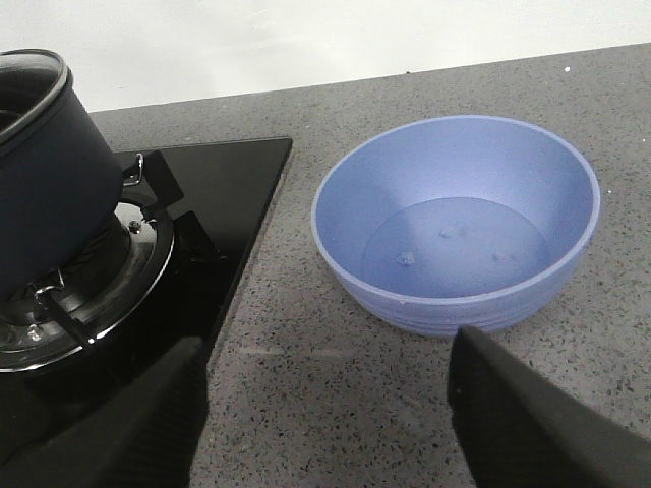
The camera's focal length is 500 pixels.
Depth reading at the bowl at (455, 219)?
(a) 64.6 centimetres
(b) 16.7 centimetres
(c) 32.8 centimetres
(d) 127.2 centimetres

c

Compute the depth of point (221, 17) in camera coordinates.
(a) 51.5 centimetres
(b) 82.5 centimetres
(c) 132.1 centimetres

a

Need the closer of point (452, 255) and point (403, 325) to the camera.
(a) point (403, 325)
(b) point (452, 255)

a

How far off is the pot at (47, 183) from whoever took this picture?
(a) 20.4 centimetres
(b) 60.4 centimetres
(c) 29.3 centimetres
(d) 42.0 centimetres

c

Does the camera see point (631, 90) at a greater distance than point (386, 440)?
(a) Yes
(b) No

a

